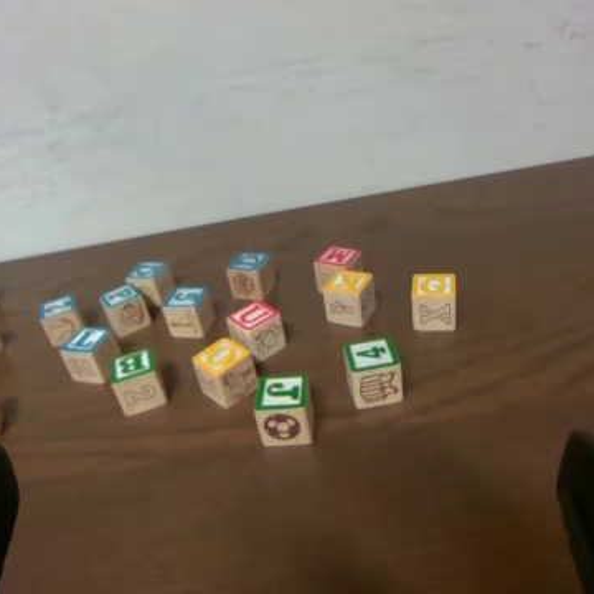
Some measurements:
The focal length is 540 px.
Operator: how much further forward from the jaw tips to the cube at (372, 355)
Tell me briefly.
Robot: It's 8.4 inches.
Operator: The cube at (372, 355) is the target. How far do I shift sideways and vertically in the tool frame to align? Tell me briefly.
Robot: Go 2.3 inches to the right and 4.0 inches down.
